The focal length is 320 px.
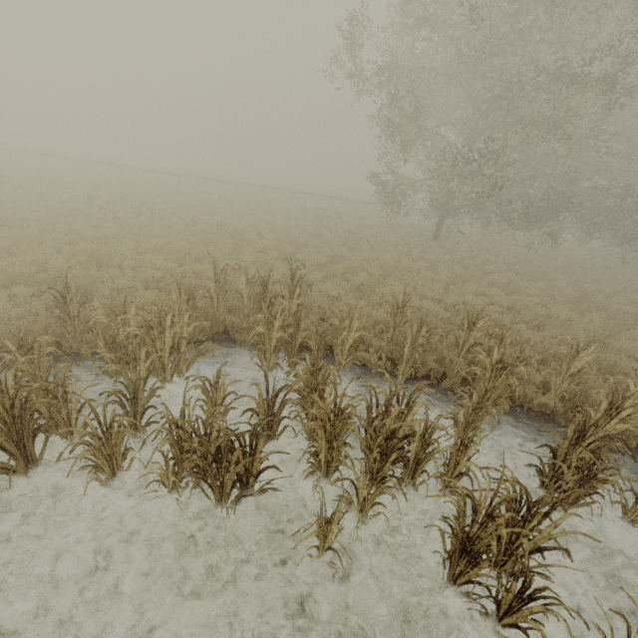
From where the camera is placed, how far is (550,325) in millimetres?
10305

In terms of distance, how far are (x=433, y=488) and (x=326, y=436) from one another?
2.24 m

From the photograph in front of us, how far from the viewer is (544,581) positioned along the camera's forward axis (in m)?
4.06

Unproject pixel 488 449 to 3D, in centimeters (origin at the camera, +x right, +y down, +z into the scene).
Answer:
(306, 234, 574)

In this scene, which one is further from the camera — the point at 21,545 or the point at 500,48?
the point at 500,48

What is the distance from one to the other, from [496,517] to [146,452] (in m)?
4.79

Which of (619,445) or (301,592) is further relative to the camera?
(619,445)

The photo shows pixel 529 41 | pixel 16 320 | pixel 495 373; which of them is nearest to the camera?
pixel 495 373

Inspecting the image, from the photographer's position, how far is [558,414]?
6.61 meters

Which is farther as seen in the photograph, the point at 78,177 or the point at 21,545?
the point at 78,177

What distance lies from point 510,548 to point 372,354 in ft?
14.6

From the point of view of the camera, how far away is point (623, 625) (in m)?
3.73

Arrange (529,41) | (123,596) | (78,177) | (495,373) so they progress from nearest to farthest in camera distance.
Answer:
(123,596) → (495,373) → (529,41) → (78,177)

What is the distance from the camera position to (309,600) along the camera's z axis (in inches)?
145

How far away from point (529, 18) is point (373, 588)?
1754 cm

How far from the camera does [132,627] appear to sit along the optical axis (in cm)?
330

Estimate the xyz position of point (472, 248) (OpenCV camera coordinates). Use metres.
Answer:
(9.16, -4.21, 19.09)

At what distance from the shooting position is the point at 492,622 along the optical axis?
3.42 metres

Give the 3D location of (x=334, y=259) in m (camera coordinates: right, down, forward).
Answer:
(0.67, -2.59, 13.91)

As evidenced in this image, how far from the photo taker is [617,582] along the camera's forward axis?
13.5 feet

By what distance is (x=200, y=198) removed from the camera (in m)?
23.2
